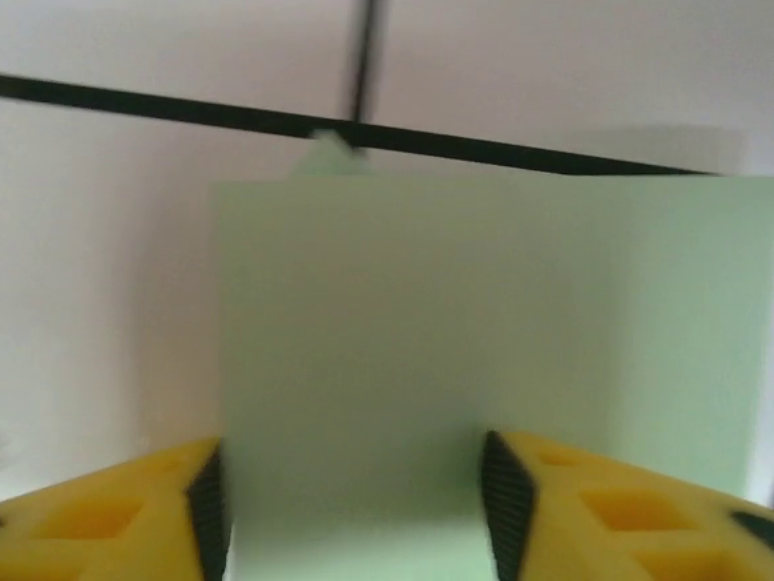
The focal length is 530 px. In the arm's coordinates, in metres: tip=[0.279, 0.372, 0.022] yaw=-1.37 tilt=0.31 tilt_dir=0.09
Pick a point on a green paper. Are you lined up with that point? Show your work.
Green paper: pixel (456, 342)
Spot straight below the gripper: (357, 440)
Error right in the image ≈ 0.019 m
Error up in the image ≈ 0.019 m
Image right, in the arm's axes = (cos(yaw), sin(yaw)) = (cos(-1.37), sin(-1.37)) = (0.199, -0.980)
Image up, in the arm's axes = (-sin(yaw), cos(yaw)) = (0.980, 0.199)
Move = error right × image right + error up × image up = 0.019 × (0.199, -0.980) + 0.019 × (0.980, 0.199) = (0.022, -0.015) m
Goal = tip + move = (0.279, 0.372) + (0.022, -0.015) = (0.301, 0.357) m
Length of the move = √(0.022² + (-0.015)²) = 0.027 m
Lined up (within 0.02 m)? 0.027 ≥ 0.02, so no
